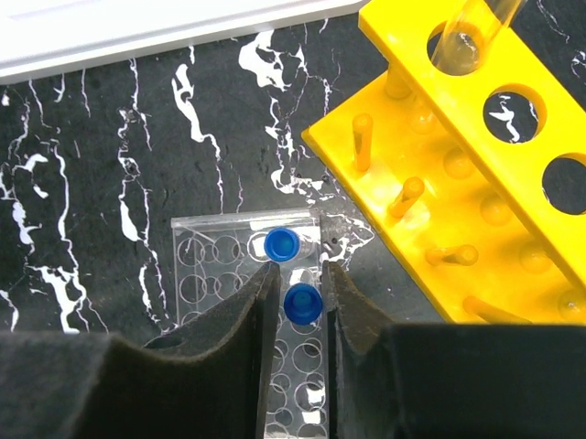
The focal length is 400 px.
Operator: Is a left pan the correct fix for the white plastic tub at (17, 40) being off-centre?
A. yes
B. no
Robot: A.
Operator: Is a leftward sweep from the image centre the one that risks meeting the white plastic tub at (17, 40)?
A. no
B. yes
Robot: B.
